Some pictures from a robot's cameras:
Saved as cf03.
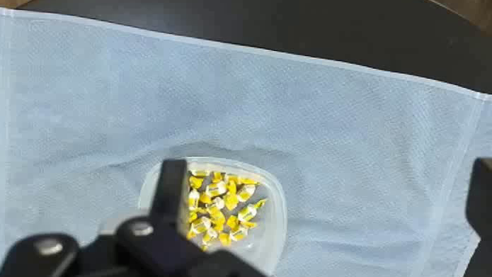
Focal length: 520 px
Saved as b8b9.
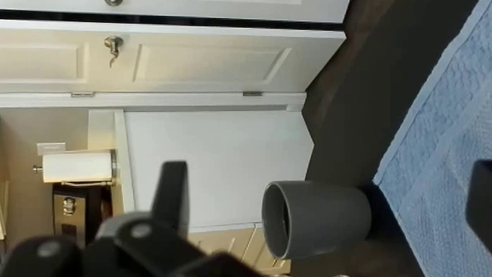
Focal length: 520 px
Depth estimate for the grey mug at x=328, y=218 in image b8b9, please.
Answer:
0.58m from the camera.
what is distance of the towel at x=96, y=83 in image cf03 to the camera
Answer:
Around 0.62m.
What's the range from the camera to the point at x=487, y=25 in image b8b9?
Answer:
Estimated at 0.42m.
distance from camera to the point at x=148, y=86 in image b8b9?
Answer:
About 2.23m from the camera.
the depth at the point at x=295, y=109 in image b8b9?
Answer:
It's about 2.58m away.
